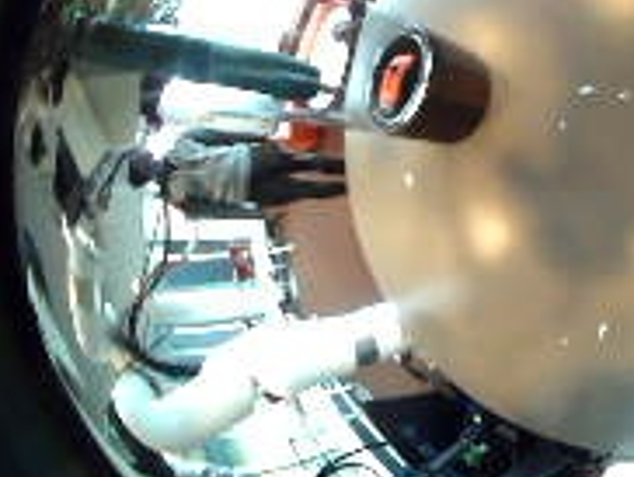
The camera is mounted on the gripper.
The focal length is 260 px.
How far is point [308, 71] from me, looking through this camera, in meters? Depth: 0.174 meters.
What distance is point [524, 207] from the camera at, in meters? The camera is 0.184 meters from point [524, 207].
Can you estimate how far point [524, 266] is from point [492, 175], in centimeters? 9.9 centimeters
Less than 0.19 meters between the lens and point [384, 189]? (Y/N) N.
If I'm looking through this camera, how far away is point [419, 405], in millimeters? Point [419, 405] sits about 502 millimeters away.
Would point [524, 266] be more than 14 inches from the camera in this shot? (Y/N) N.
